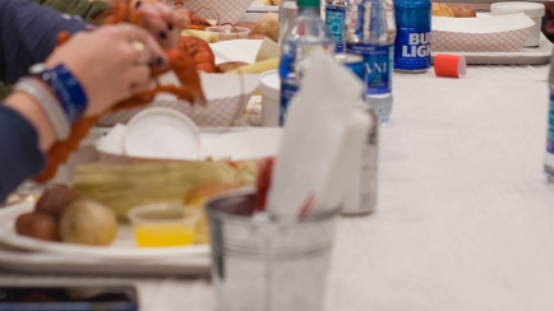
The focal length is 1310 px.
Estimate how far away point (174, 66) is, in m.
1.630
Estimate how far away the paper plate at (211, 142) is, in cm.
182.3
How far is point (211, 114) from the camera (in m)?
1.956
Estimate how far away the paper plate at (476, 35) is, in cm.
255.3
